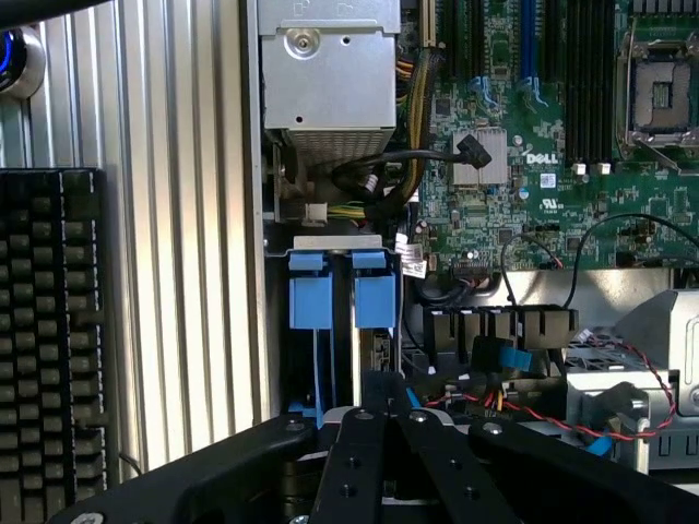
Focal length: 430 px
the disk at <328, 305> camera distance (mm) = 221
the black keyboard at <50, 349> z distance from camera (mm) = 339
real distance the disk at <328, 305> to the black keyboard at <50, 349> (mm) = 261
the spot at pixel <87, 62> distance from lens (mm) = 361
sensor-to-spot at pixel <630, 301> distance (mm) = 382
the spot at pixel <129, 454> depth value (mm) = 385
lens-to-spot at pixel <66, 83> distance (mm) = 361
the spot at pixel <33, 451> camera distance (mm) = 347
